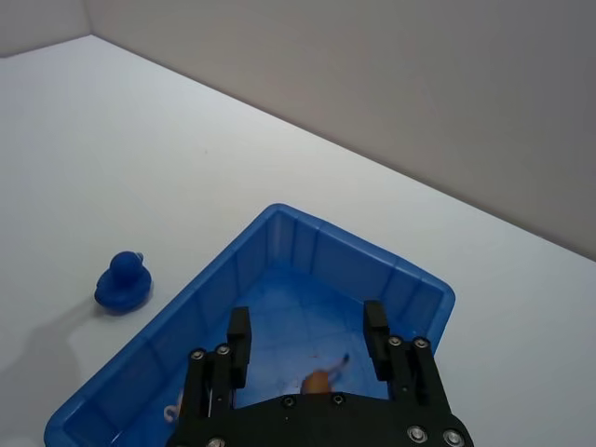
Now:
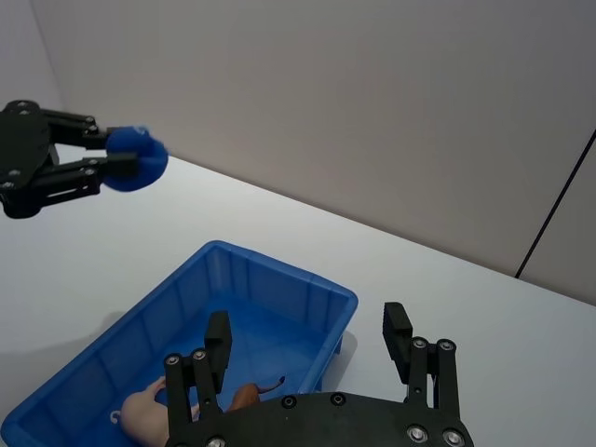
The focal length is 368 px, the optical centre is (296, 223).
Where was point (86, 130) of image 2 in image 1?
moved
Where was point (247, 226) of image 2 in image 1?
[302, 180]
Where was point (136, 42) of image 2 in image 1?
out of view
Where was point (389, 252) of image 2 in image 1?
[468, 226]
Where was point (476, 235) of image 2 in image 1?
[580, 216]
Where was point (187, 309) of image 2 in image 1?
[243, 282]
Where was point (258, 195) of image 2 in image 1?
[313, 142]
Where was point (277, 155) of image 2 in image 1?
[342, 97]
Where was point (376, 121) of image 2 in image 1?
[482, 64]
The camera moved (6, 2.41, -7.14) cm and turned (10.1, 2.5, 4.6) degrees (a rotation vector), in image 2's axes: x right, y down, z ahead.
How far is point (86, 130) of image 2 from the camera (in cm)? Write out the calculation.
Match in image 1: it moved, so can't triangulate
Depth ≈ 26.8 cm
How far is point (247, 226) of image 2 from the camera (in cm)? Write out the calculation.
Match in image 1: (302, 180)
Lens distortion: small
With the camera's turn undone = (302, 180) rotated by (-10.1, -2.5, -4.6) degrees = (285, 245)
Parallax in x = 285 - 247 = 38 px
Pixels from centre = 285 - 296 = -11 px
Depth = (focal length * move right - pixels from centre * move ahead) / parallax = (368 * 6 - (-11) * (-7.14)) / 38 = (2208 - 78.54) / 38 = 2129.46 / 38 = 56.0 cm
